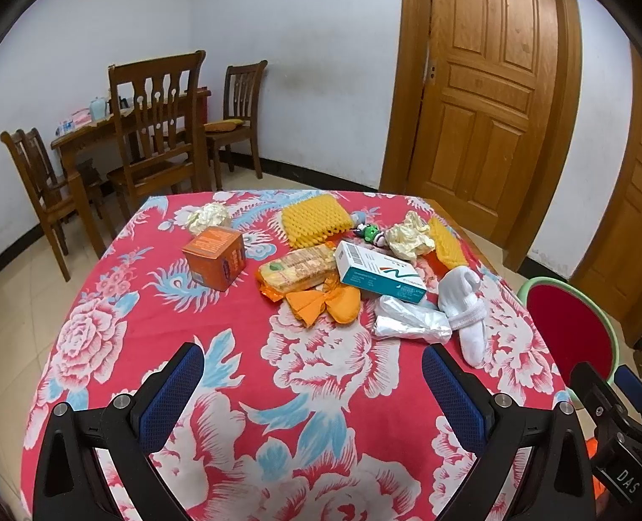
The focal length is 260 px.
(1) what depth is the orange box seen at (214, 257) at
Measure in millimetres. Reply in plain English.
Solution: 226 millimetres or so.
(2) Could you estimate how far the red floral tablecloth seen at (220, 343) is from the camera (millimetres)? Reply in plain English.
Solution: 204 millimetres from the camera.
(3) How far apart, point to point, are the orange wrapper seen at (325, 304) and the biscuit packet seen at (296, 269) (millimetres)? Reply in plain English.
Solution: It comes to 47 millimetres.
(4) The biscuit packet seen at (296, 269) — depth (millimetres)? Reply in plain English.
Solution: It's 255 millimetres away.
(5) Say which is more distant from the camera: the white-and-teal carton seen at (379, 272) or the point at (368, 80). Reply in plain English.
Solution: The point at (368, 80) sits farther back.
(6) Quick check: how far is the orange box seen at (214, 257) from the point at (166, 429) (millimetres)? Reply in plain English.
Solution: Close to 180 millimetres.
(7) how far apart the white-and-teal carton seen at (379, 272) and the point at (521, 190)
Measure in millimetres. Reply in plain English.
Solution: Somewhere around 1532 millimetres.
